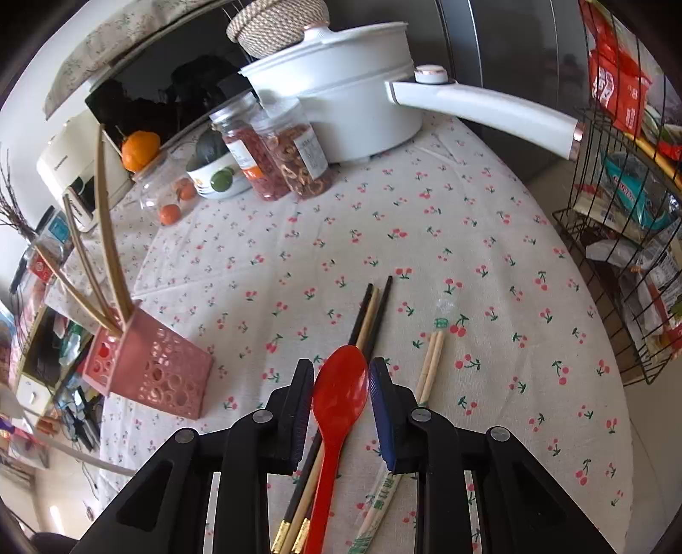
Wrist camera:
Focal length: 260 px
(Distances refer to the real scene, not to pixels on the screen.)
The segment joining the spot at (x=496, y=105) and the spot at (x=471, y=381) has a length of 23.3cm.
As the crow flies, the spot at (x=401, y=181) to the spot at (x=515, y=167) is 52.0cm.
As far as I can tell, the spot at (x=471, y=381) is 15.6cm from the camera.
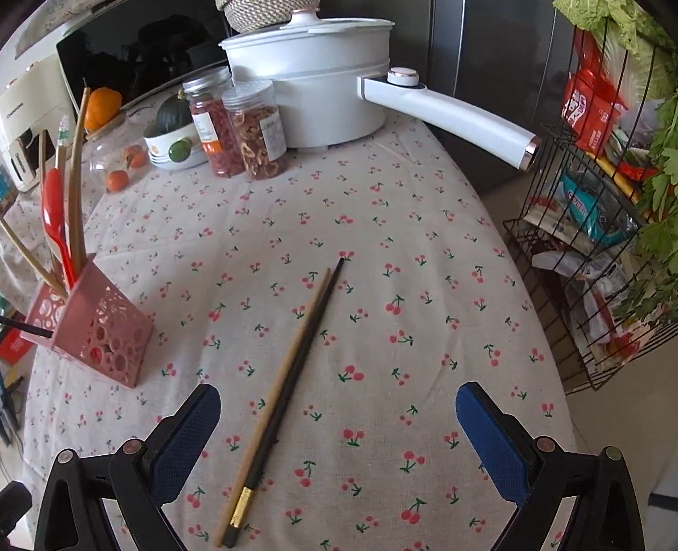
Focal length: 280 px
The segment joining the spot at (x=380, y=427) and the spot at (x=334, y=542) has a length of 8.8cm.
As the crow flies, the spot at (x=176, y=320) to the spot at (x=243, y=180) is 20.2cm.
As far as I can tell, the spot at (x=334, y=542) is 11.8cm from the camera.
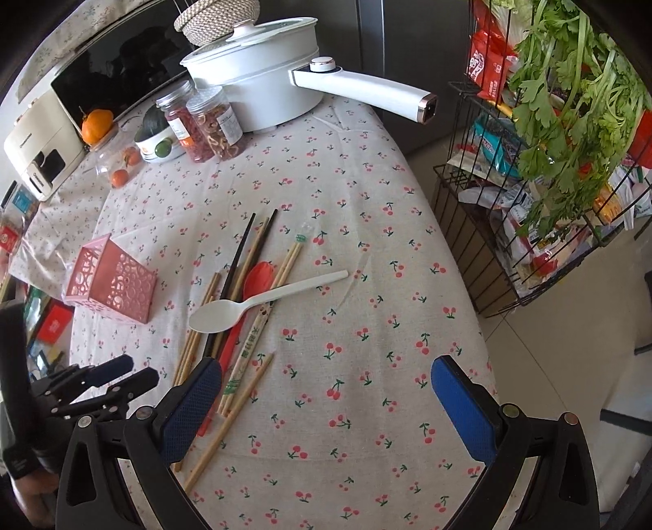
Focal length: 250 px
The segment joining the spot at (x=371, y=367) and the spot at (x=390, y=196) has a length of 19.3cm.
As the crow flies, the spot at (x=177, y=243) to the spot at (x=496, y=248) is 48.1cm.
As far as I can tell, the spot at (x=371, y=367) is 20.7cm from the camera.
